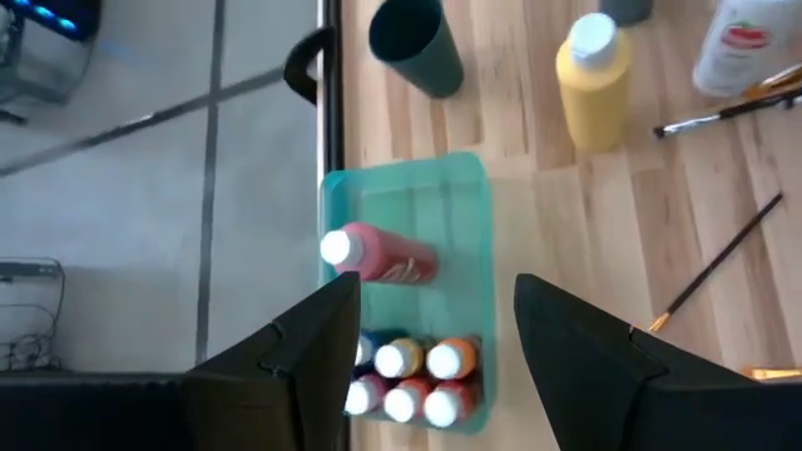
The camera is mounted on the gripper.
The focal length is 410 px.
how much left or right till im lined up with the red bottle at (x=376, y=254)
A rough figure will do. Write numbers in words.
Left: three centimetres.
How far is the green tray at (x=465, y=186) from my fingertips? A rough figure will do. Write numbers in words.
Thirty-five centimetres.
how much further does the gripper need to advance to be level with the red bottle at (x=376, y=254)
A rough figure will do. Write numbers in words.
Twenty-one centimetres.
